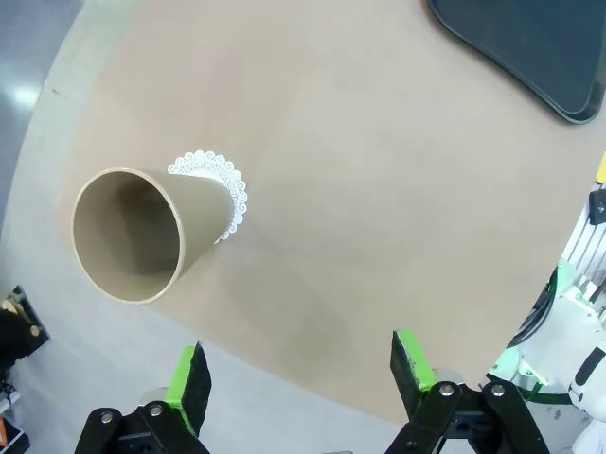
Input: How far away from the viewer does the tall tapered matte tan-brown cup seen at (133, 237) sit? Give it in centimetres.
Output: The depth is 26 centimetres.
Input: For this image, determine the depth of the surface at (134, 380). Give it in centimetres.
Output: It's about 80 centimetres away.
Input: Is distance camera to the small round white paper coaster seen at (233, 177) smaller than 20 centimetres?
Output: No.
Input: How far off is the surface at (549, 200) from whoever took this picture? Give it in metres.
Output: The surface at (549, 200) sits about 0.33 metres away.
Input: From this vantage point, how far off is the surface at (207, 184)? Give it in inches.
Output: It's 12 inches away.
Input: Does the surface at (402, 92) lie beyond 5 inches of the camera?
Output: Yes.
